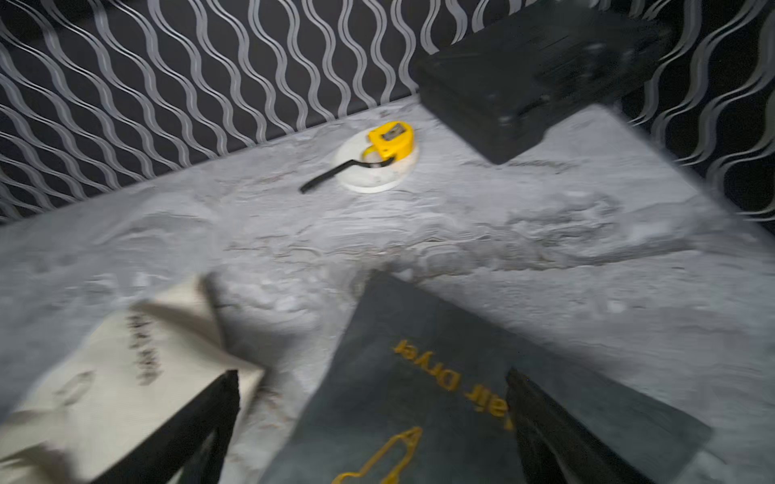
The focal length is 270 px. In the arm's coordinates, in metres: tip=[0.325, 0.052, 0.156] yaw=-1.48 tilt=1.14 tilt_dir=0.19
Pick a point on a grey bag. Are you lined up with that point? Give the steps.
Grey bag: pixel (405, 417)
Going straight down, the gripper lands at: (408, 420)
Offset right in the picture ~ -0.002 m
Offset up in the picture ~ 0.001 m
Picture right, in the arm's axes = (cos(yaw), sin(yaw)) = (cos(-1.48), sin(-1.48)) = (0.091, -0.996)
Picture up, in the arm's axes = (-sin(yaw), cos(yaw)) = (0.996, 0.091)
Move = offset right * picture right + offset up * picture up = -0.002 * (0.091, -0.996) + 0.001 * (0.996, 0.091) = (0.001, 0.002) m
New position = tip + move = (0.325, 0.052) + (0.001, 0.002) = (0.326, 0.054) m
Length of the move = sqrt(0.001**2 + 0.002**2) = 0.002 m
Lined up (within 0.02 m)? 0.002 < 0.02, so yes
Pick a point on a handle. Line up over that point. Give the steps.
Handle: pixel (348, 163)
Going straight down, the gripper lands at: (408, 420)
Offset right in the picture ~ -0.071 m
Offset up in the picture ~ 0.299 m
Picture right, in the arm's axes = (cos(yaw), sin(yaw)) = (cos(-1.48), sin(-1.48)) = (0.091, -0.996)
Picture up, in the arm's axes = (-sin(yaw), cos(yaw)) = (0.996, 0.091)
Move = offset right * picture right + offset up * picture up = -0.071 * (0.091, -0.996) + 0.299 * (0.996, 0.091) = (0.291, 0.098) m
New position = tip + move = (0.325, 0.052) + (0.291, 0.098) = (0.616, 0.150) m
Length of the move = sqrt(0.291**2 + 0.098**2) = 0.307 m
Lined up to begin with (within 0.02 m)? 0.307 >= 0.02, so no
